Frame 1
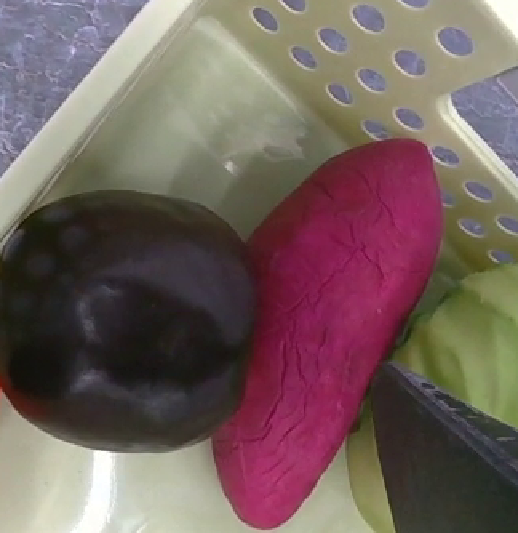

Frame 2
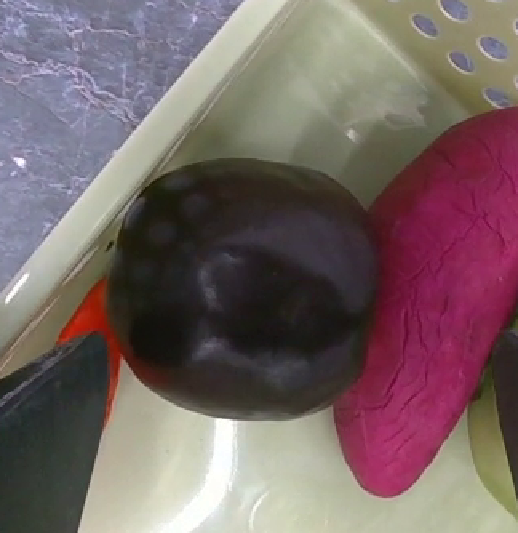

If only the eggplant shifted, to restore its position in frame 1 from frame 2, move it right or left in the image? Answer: Left.
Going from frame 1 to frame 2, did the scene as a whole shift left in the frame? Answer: No.
